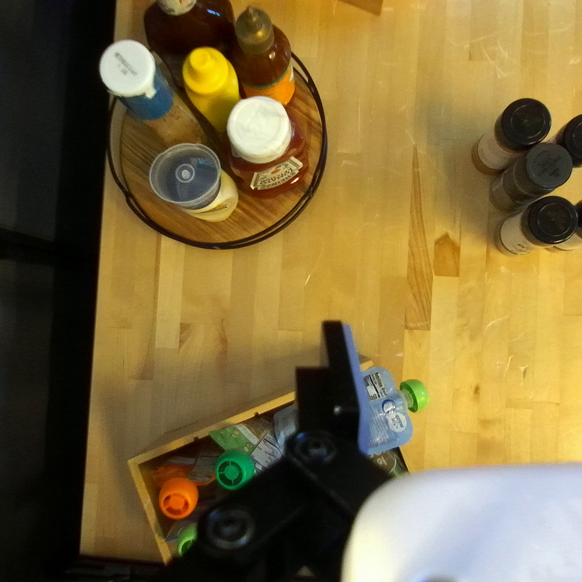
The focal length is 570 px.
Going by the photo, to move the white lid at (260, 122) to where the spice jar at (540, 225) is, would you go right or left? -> Right.
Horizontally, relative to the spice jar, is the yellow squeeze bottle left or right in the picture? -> Left.
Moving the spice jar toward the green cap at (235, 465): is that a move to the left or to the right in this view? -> Left.
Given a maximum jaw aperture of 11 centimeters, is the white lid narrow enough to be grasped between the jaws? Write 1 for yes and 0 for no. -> 1
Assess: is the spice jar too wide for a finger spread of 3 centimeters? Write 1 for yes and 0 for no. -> 1
